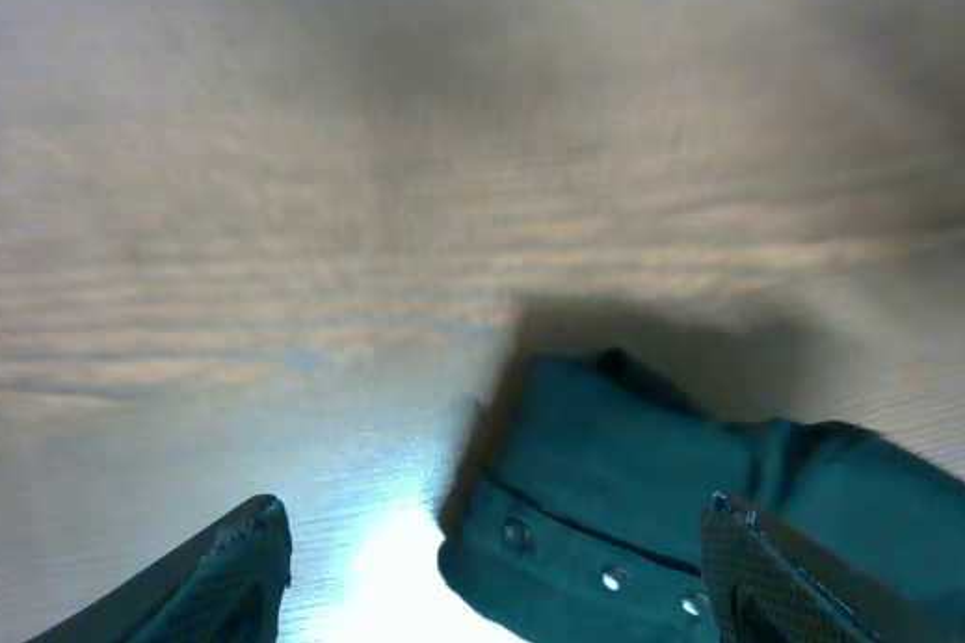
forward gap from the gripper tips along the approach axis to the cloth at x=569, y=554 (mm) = 120
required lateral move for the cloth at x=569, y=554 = right
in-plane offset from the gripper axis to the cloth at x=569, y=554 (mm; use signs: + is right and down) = [33, 140]
